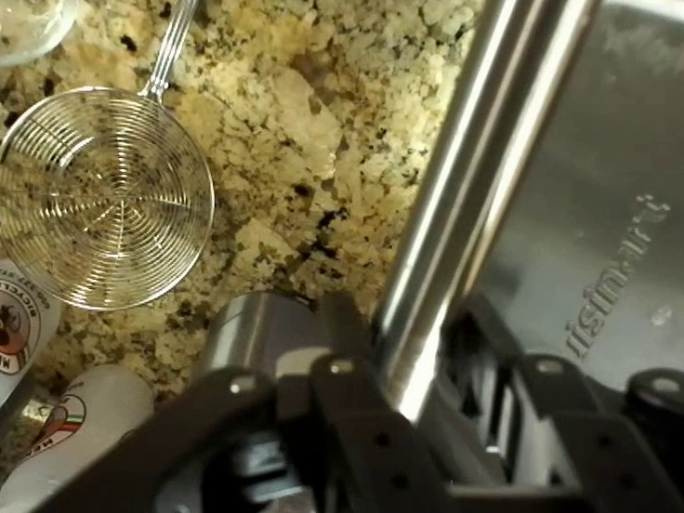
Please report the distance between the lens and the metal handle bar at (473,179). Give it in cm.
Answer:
That's 14.0 cm.
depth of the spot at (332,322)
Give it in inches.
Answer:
Its depth is about 5.8 in.
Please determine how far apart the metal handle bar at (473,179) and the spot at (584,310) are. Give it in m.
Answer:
Looks like 0.137 m.
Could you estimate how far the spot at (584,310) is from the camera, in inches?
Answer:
Around 10.1 in.
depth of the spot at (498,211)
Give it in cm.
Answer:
Its depth is about 14.4 cm.
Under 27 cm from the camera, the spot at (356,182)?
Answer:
no
